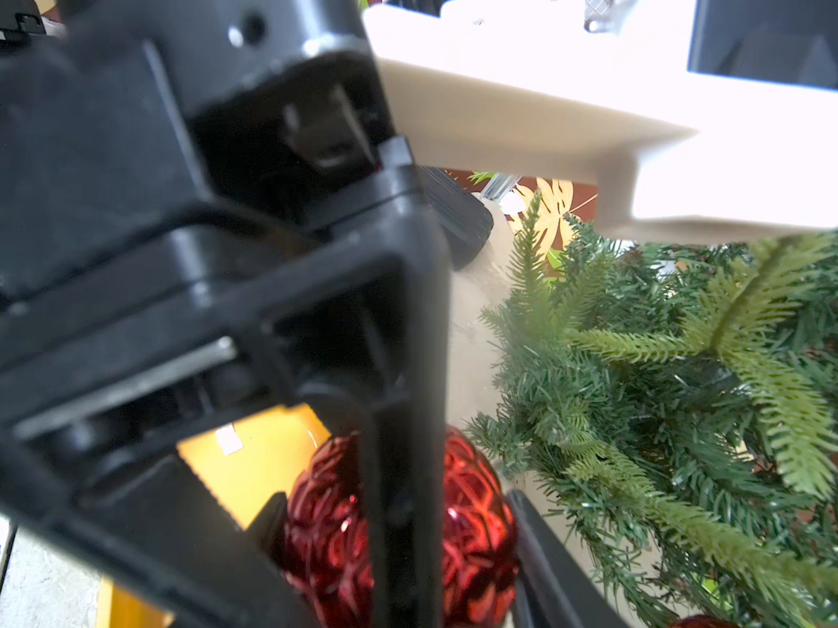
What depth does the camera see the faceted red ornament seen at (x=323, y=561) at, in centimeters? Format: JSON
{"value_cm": 7.4}
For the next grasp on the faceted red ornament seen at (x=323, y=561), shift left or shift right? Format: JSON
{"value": "left"}
